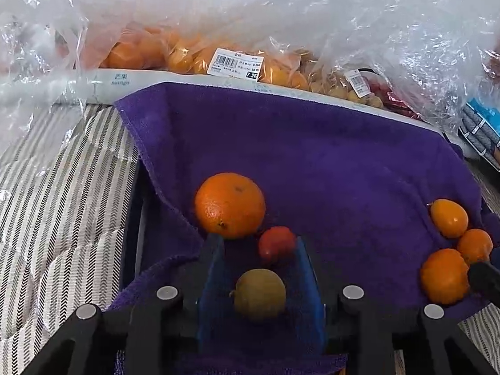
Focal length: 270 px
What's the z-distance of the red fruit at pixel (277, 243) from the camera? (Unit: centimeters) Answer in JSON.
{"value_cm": 15.0}

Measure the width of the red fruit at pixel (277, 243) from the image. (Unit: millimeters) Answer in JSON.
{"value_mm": 23}

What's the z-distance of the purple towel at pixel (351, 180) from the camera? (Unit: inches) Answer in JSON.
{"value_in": 9.0}

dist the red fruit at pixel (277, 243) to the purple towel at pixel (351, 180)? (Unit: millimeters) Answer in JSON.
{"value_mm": 111}

